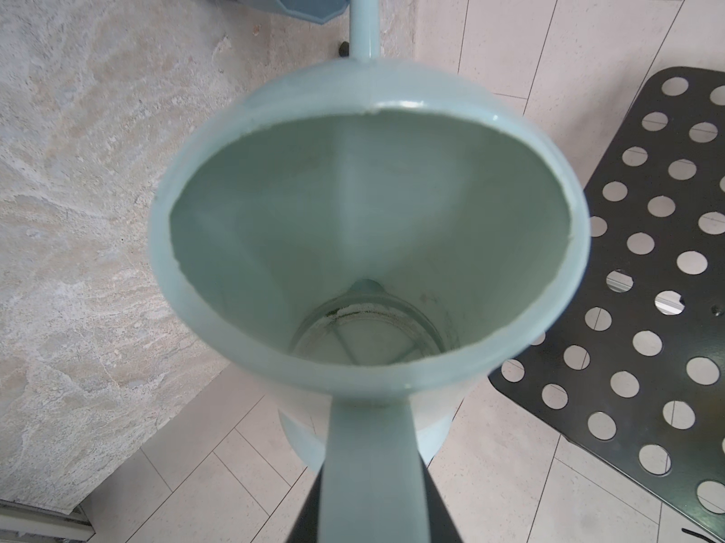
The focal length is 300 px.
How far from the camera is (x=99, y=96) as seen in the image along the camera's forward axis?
24.3 cm

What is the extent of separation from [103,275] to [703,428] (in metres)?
0.548

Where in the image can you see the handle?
(370,437)

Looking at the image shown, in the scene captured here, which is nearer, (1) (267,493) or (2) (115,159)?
(2) (115,159)

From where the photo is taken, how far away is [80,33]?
0.736ft

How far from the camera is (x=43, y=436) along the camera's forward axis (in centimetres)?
29.0

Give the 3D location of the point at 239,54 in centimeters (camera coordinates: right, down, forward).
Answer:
(-12.0, -19.7, 31.3)

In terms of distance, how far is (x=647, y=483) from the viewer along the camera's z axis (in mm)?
248

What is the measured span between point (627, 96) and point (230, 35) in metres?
0.495

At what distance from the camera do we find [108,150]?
0.257 meters

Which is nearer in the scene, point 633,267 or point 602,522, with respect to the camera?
point 633,267

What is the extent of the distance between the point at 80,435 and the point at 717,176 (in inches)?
27.64

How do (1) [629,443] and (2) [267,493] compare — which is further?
(2) [267,493]

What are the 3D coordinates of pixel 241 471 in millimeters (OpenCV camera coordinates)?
(-165, 256, 408)

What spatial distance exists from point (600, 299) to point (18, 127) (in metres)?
0.501

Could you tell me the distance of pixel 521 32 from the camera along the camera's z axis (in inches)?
17.64

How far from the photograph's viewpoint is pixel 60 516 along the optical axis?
1.122 ft

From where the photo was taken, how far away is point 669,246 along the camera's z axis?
0.302m
